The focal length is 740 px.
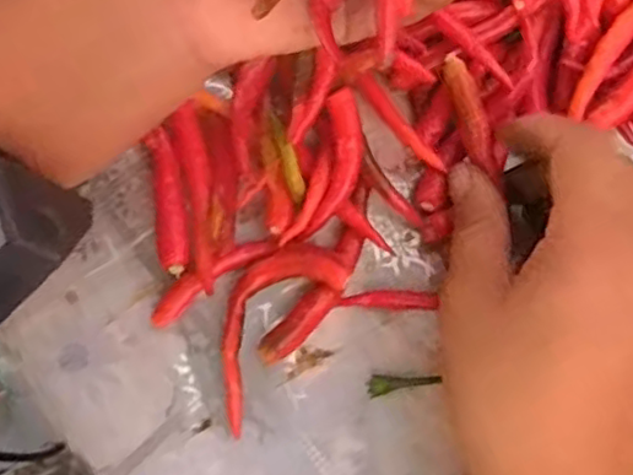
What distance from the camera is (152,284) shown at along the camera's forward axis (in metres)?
0.29

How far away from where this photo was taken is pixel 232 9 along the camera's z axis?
21.8cm

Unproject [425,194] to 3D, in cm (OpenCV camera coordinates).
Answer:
(4.3, -1.7, 28.7)

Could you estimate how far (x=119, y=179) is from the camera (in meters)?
0.30

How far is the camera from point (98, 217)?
0.29 metres

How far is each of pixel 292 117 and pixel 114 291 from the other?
9.4cm

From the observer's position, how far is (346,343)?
0.28 m

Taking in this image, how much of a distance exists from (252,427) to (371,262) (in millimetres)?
74

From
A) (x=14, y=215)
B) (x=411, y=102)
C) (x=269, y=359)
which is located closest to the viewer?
(x=14, y=215)

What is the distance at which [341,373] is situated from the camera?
27.9 cm

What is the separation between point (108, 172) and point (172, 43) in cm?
9.2

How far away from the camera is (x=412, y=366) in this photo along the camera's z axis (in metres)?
0.28

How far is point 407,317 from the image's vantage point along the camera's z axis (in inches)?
11.14

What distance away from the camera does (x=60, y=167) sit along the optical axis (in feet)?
0.78

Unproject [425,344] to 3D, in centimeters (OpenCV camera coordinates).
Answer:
(4.1, 3.9, 28.0)

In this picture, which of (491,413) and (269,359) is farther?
(269,359)

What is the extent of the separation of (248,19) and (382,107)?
0.08 meters

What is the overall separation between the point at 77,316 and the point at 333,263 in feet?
0.32

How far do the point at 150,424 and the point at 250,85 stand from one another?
0.13 metres

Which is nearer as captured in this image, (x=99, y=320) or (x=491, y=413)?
(x=491, y=413)

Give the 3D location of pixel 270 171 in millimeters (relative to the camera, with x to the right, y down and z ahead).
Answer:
(-17, -26, 278)

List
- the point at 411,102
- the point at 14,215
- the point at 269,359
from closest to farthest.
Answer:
the point at 14,215 < the point at 269,359 < the point at 411,102

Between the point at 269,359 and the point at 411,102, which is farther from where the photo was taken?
the point at 411,102
